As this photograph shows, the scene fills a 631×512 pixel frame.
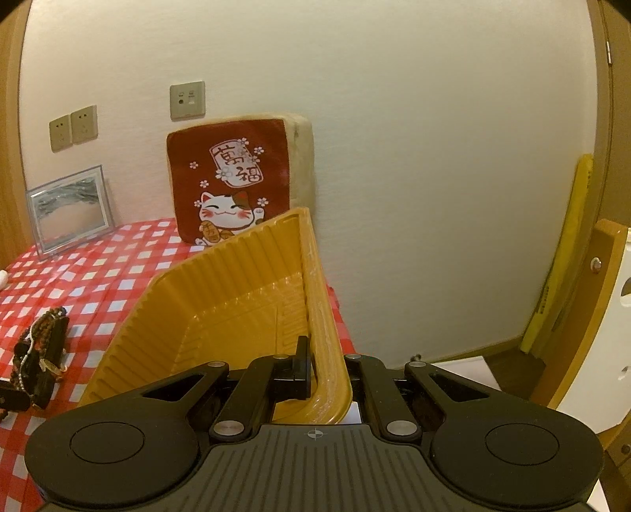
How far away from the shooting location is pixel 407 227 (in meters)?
0.830

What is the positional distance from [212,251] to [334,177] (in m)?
0.497

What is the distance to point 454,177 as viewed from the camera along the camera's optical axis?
2.543 feet

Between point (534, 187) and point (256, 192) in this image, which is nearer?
point (256, 192)

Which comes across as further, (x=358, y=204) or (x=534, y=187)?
(x=534, y=187)

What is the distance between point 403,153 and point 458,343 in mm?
871

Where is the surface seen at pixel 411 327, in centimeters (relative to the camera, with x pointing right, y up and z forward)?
(35.4, -20.8, 104.1)

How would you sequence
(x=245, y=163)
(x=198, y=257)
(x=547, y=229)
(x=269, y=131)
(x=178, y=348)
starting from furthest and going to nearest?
(x=547, y=229) > (x=245, y=163) > (x=269, y=131) > (x=198, y=257) > (x=178, y=348)

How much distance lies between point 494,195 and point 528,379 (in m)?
0.975

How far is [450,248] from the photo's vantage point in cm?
89.8

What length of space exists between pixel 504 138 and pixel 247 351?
0.968 metres

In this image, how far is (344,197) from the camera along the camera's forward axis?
752mm

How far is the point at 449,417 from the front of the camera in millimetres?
56

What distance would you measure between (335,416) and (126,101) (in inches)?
30.71

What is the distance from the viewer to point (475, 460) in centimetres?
4.1

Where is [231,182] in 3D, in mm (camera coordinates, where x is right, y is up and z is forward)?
(-142, 150, 465)

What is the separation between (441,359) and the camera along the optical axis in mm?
1192

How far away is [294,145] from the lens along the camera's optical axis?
422 millimetres

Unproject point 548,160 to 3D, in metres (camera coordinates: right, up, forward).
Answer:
(0.883, 0.423, 0.794)

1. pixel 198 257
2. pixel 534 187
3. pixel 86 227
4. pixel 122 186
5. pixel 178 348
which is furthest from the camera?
pixel 534 187

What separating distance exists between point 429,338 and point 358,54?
1019mm

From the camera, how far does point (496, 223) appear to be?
886mm

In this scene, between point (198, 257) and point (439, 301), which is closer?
point (198, 257)
